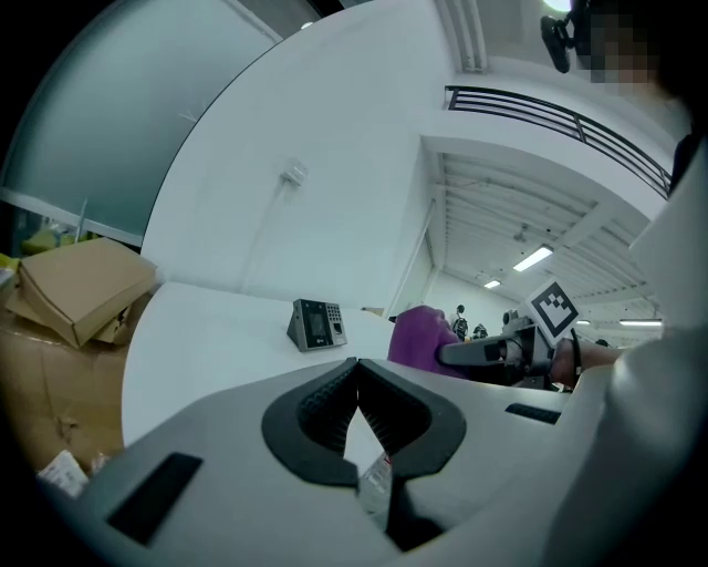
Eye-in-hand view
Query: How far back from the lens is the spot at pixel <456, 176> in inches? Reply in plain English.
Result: Looks like 73.6 inches.
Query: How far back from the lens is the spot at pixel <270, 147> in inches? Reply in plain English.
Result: Looks like 17.9 inches.
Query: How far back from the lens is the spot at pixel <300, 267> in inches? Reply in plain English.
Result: Looks like 30.9 inches.
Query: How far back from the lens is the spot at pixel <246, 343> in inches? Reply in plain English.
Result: Looks like 12.3 inches.
